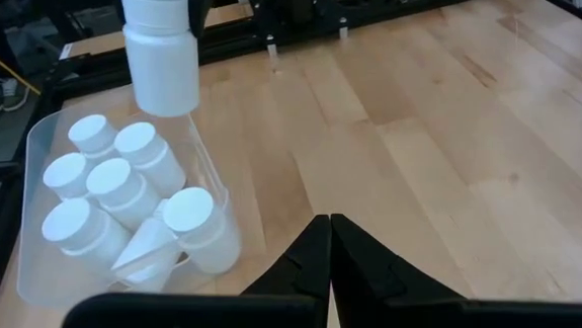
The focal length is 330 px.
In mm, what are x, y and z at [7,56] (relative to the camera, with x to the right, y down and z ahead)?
(-1617, -615, 1862)

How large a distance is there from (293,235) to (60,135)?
0.248 metres

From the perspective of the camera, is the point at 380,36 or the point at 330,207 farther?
the point at 380,36

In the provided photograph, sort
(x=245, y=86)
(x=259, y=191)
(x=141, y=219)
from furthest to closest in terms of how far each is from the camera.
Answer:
(x=245, y=86), (x=259, y=191), (x=141, y=219)

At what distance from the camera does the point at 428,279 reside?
6.3 centimetres

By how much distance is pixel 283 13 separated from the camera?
47.1cm

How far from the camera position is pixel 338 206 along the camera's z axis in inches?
11.75

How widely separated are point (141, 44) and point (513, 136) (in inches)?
13.34

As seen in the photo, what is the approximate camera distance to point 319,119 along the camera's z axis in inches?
14.74

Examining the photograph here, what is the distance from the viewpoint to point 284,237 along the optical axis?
0.935 ft

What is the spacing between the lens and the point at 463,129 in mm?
340

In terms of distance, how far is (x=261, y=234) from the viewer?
0.949 ft

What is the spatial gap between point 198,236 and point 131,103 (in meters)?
0.291

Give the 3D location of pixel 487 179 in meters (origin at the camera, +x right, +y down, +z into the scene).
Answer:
(0.178, 0.014, 0.296)

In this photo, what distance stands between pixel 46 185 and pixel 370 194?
0.292 metres

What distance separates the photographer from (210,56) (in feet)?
1.554

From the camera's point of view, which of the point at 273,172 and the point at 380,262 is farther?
the point at 273,172

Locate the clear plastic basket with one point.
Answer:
[38, 151]
